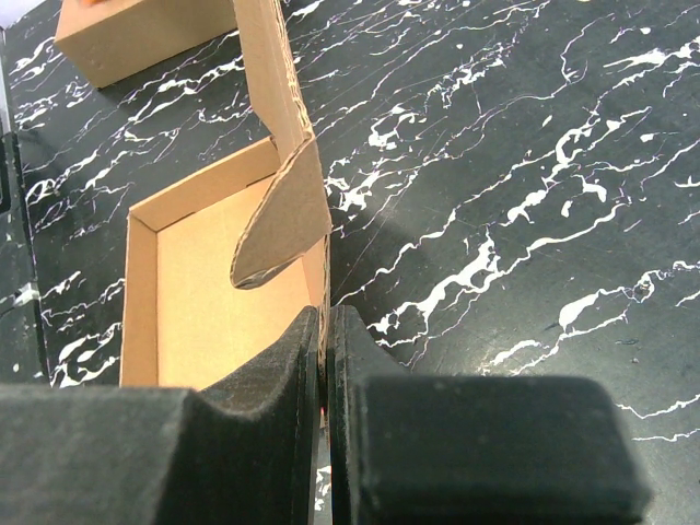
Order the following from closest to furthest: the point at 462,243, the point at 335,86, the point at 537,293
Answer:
the point at 537,293
the point at 462,243
the point at 335,86

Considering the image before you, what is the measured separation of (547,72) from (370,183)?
0.15 m

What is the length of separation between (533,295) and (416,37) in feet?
0.79

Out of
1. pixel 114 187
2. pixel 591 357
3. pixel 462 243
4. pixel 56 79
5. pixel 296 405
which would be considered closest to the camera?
pixel 296 405

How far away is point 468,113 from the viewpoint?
1.018 ft

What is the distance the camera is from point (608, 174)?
0.856ft

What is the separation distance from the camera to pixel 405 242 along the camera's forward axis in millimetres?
285

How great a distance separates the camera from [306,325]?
0.12 metres

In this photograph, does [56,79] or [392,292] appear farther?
[56,79]

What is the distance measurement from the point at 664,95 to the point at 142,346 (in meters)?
0.38

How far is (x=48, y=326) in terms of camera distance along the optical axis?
35.5cm

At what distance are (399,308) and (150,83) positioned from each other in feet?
1.22

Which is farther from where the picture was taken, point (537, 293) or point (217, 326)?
point (217, 326)

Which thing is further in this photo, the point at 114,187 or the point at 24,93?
the point at 24,93

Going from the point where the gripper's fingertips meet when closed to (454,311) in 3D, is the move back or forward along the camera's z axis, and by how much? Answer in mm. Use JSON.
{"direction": "forward", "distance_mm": 107}

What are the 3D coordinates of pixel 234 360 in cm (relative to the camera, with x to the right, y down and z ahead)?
(-7.5, 6.1, 27.7)

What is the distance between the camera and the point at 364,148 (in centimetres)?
32.7

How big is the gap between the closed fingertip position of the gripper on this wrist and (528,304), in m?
0.14

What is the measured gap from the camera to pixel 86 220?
39.3 cm

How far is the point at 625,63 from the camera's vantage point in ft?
0.94

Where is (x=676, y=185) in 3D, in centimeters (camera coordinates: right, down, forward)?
(18.8, -4.7, 24.6)

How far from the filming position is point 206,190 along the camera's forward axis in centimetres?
33.4

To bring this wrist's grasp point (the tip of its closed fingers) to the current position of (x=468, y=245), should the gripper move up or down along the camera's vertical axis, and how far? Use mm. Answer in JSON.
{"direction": "up", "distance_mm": 30}

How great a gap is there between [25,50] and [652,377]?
771 mm

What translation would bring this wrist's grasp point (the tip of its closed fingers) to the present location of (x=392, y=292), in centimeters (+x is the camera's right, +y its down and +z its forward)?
(3.4, 0.0, 12.4)

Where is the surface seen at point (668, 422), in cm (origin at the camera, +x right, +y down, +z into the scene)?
(15.2, 7.5, 20.4)

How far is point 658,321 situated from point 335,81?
29.2 centimetres
